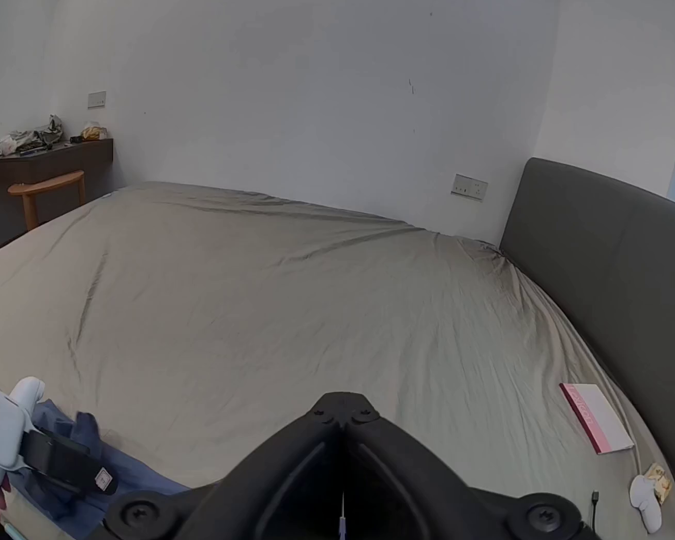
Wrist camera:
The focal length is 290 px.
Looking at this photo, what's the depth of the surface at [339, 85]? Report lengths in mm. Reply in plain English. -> The surface at [339, 85] lies at roughly 1158 mm from the camera.
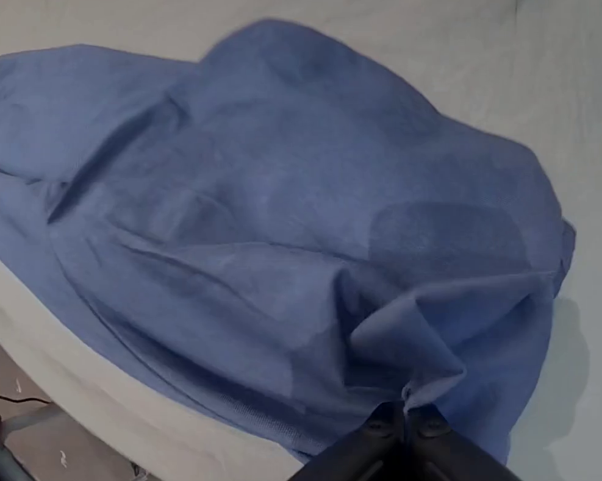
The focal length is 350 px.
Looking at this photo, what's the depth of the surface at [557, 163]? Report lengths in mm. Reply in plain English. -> The surface at [557, 163] lies at roughly 144 mm from the camera.
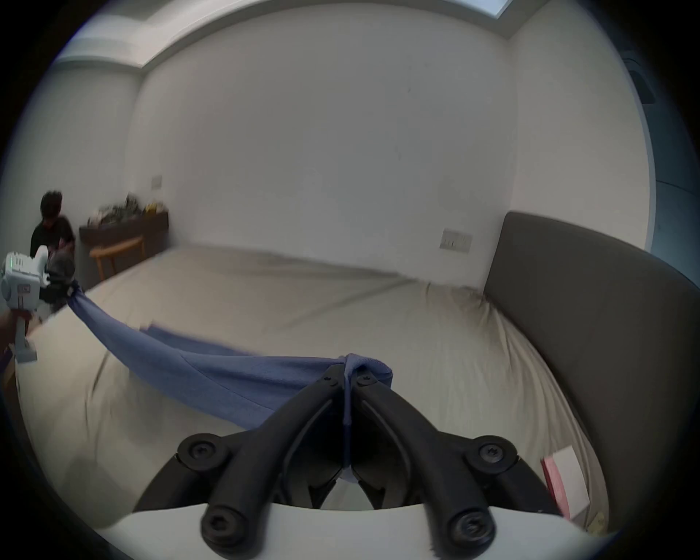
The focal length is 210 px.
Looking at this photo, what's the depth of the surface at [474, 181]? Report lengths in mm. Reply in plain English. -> The surface at [474, 181] lies at roughly 880 mm from the camera.
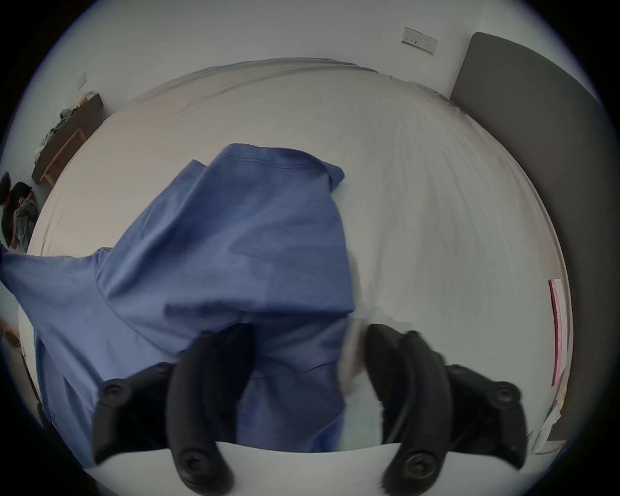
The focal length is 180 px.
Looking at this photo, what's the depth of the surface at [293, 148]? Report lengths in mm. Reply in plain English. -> The surface at [293, 148] lies at roughly 184 mm from the camera.
